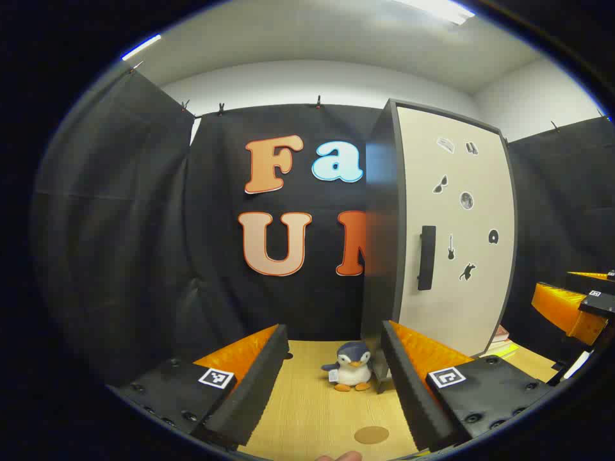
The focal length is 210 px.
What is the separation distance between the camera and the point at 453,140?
0.37 meters

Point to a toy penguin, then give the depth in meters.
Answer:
(350, 374), 0.486 meters

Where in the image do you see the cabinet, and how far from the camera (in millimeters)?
(437, 230), 377 millimeters

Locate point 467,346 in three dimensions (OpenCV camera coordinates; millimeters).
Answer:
(451, 390, 362)

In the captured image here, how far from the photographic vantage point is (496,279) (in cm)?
35.8

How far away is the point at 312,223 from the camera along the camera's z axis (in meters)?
0.90

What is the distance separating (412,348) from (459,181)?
459 mm

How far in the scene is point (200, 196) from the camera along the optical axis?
2.905 ft

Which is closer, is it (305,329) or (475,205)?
(475,205)

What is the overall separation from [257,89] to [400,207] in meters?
1.25

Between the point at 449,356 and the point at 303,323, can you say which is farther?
the point at 303,323

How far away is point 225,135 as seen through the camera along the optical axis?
3.095ft

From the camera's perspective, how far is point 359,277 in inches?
34.20

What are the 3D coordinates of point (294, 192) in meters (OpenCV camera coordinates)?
(-0.062, -0.196, 0.914)

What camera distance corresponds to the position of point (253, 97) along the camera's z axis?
981 mm

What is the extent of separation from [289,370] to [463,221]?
0.82 metres

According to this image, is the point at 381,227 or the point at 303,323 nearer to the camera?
the point at 381,227

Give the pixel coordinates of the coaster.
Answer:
(371, 435)

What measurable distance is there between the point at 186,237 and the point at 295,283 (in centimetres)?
57.4

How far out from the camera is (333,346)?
80.9 centimetres
